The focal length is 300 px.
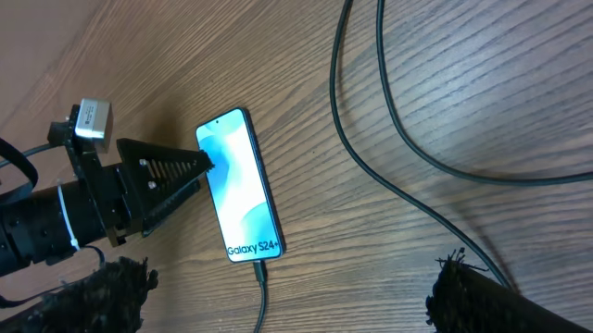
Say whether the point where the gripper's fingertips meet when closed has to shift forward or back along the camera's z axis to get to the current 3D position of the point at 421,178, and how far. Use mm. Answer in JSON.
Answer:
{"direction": "forward", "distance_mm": 143}

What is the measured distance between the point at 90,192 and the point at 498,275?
0.311 m

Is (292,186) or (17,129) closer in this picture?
(292,186)

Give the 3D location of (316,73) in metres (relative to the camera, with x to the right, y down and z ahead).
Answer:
(0.021, -0.083, 0.273)

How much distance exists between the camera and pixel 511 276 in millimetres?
214

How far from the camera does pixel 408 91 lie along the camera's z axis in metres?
0.237

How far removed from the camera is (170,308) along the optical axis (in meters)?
0.403

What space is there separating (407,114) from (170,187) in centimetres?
21.2

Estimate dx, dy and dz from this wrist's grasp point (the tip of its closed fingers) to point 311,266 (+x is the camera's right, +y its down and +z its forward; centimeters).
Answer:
(1.8, 6.5, 19.8)

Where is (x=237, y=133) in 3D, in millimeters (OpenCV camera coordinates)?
(-58, -33, 310)

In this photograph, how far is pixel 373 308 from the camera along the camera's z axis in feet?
0.874

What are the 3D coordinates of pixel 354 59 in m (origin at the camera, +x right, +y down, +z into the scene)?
(0.052, -0.090, 0.255)

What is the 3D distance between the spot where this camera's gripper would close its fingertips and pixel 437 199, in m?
0.179

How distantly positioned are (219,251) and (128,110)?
0.232m

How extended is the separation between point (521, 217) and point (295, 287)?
20.4 cm

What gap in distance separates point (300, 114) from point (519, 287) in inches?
8.57

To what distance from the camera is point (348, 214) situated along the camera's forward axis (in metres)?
0.270

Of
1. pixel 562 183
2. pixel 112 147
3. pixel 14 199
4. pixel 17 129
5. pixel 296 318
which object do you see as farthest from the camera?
pixel 17 129

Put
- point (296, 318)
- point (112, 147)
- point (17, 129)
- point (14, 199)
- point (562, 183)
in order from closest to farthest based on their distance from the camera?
point (562, 183)
point (14, 199)
point (296, 318)
point (112, 147)
point (17, 129)

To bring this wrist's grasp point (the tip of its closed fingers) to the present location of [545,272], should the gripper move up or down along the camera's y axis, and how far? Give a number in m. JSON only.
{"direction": "down", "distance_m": 0.039}

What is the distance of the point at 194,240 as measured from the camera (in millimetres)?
369

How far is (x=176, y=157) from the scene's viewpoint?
27.5cm

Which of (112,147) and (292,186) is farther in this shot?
(112,147)

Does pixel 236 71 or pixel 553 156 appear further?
pixel 236 71

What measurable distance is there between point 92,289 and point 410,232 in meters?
0.228

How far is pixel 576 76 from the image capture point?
188mm

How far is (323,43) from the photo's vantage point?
0.267 metres
